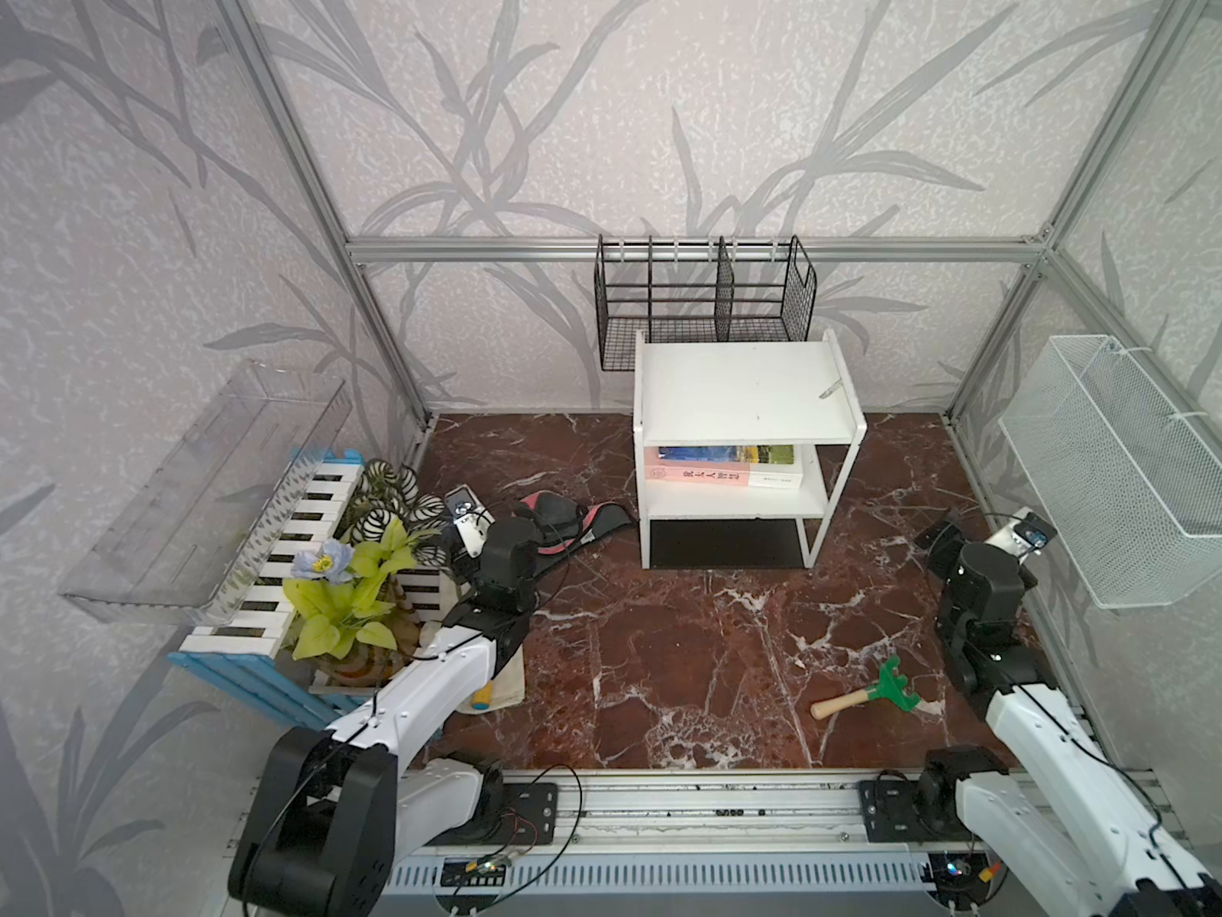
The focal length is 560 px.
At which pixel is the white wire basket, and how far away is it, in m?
(1120, 511), 0.804 m
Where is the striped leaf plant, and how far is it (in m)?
(384, 495), 0.782 m
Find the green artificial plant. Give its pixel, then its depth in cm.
(334, 588), 72.5 cm
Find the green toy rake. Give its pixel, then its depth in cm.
(892, 687), 86.1 cm
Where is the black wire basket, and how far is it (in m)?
(659, 286), 1.044 m
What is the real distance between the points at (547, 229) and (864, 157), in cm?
52.2
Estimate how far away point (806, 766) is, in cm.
79.4
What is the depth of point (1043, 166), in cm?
87.9
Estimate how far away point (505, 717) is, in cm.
83.6
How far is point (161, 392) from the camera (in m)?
0.640
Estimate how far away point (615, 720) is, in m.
0.832
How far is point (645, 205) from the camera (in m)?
0.930
